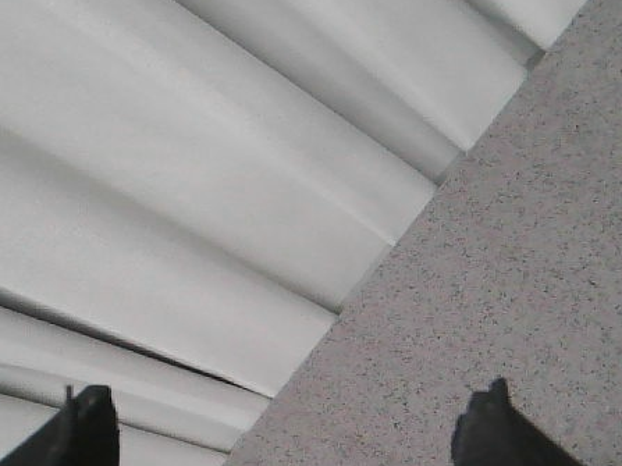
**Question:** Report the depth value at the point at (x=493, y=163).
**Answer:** I'd estimate 61.8 cm.

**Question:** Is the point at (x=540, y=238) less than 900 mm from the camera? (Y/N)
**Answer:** Y

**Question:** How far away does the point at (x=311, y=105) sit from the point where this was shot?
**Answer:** The depth is 54.5 cm.

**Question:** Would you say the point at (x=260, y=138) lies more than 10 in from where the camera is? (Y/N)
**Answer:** Y

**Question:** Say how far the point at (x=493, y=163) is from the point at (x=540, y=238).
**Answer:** It's about 9.7 cm.

